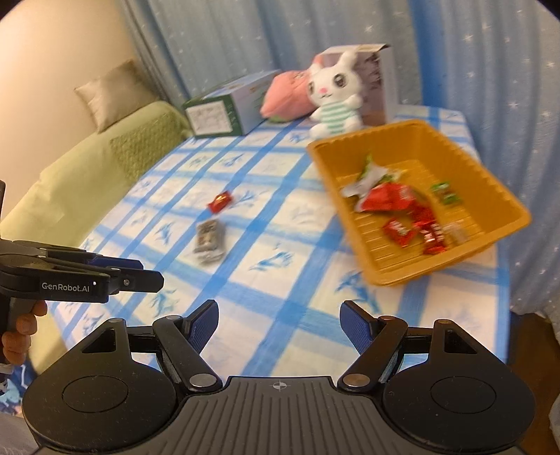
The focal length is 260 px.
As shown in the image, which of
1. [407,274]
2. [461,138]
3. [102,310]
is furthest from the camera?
[461,138]

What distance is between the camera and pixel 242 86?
60.5 cm

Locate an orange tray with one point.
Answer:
[504,224]

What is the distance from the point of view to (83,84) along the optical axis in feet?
3.65

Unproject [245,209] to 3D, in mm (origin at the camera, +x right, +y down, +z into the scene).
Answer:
(-56, -55, 436)

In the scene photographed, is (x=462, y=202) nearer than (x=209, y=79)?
Yes

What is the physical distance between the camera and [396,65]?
54.0 centimetres

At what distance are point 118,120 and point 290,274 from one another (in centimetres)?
153.4

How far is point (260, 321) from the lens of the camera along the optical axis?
0.29 metres

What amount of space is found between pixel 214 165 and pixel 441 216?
0.48 m

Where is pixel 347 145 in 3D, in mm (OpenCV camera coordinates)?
(108, -155, 390)

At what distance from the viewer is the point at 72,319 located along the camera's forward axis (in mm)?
365

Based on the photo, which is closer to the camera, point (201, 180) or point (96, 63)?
point (201, 180)

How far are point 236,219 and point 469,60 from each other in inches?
27.21

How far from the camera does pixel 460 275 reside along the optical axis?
24.9 centimetres

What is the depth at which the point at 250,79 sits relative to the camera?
672 mm

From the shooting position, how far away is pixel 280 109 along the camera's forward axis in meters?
0.59

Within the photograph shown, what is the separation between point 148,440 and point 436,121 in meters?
0.70
